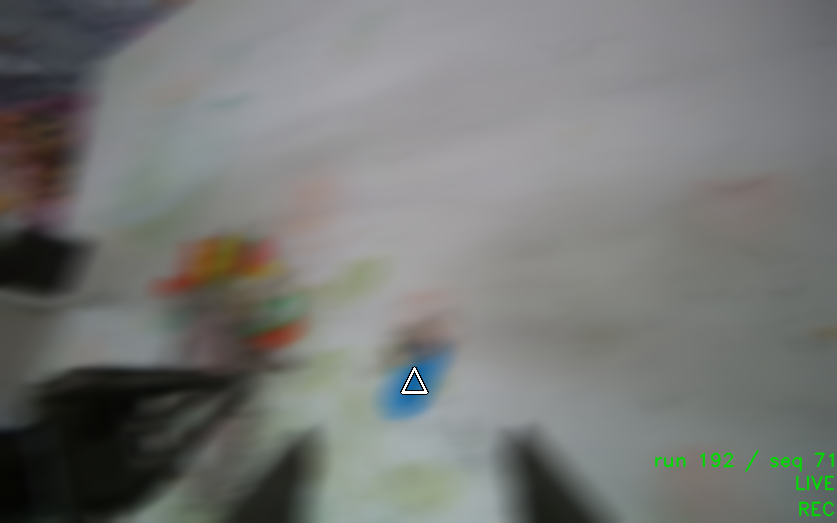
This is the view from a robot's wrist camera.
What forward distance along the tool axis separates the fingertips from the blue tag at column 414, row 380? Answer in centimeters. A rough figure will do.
8 centimeters.
